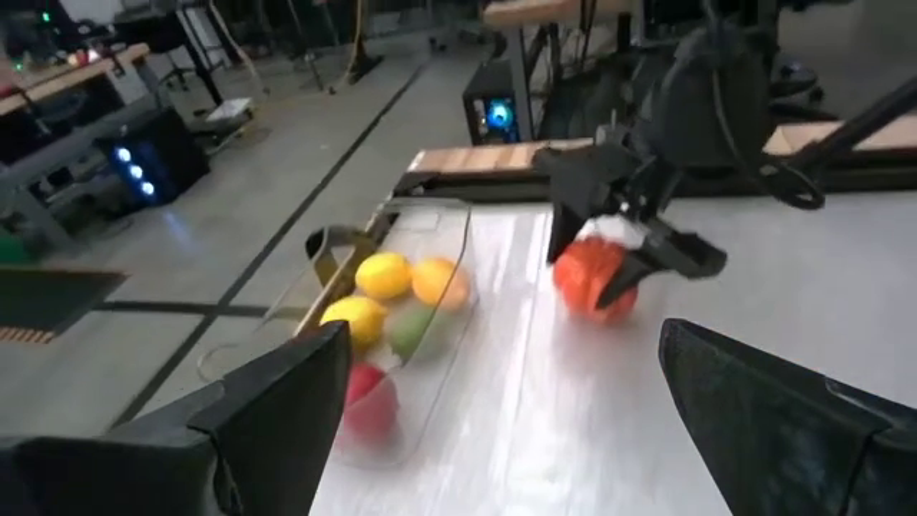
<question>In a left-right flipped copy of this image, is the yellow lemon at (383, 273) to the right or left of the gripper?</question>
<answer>Right</answer>
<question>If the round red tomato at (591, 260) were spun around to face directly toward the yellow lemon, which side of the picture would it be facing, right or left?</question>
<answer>Left</answer>
